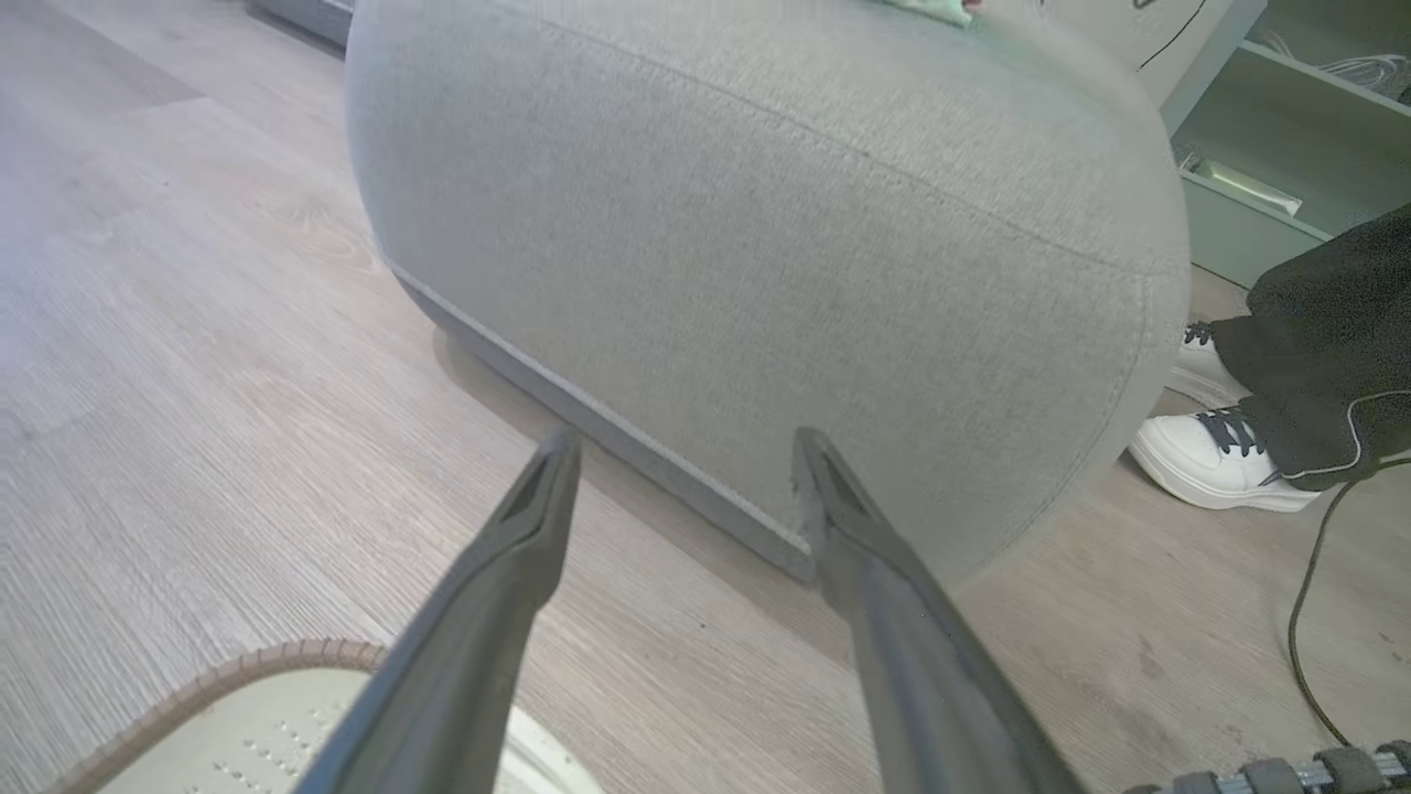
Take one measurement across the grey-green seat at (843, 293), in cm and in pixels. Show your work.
Actual size ≈ 51.8 cm
Edge pixels: (409, 293), (1189, 293)
Size in pixels = 1189 - 409 = 780 px
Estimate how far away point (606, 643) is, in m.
0.39
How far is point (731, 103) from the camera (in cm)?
24.7
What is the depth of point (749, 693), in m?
0.39
